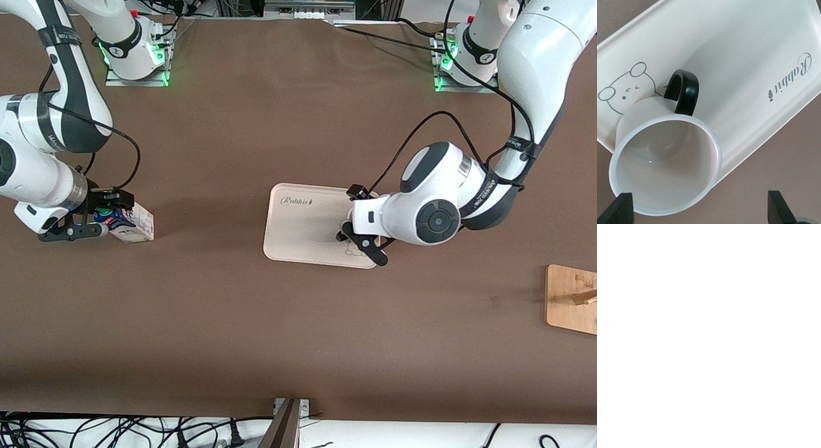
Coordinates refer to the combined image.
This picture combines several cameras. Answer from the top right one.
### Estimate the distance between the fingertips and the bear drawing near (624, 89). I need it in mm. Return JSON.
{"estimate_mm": 146}

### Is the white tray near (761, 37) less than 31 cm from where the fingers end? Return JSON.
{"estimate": true}

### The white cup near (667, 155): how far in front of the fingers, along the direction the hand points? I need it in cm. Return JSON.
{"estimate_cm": 11.9}

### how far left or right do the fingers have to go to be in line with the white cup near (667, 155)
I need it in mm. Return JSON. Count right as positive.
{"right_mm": -50}

